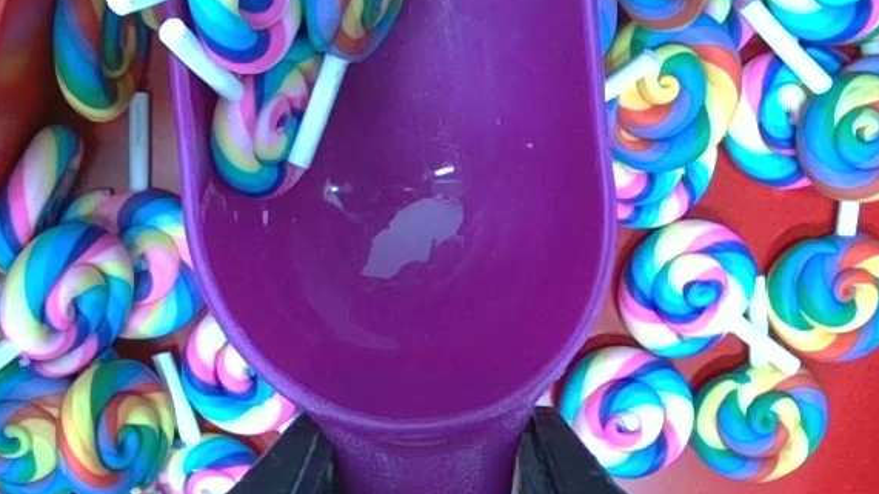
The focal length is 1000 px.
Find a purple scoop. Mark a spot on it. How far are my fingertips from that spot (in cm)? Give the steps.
Where the fingertips would meet: at (420, 432), depth: about 14.9 cm
Purple scoop: at (437, 206), depth: about 11.6 cm
Forward = object depth - fingertip depth = 11.6 - 14.9 = -3.3 cm
Right of the fingertips: about 0.2 cm
Down from the fingertips: about -3.0 cm
Distance = sqrt(forward^2 + right^2 + down^2) = sqrt((-3.3)^2 + 0.2^2 + (-3.0)^2) = 4.5 cm
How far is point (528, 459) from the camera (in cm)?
11.8
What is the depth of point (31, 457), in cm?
16.2
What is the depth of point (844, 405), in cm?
20.2
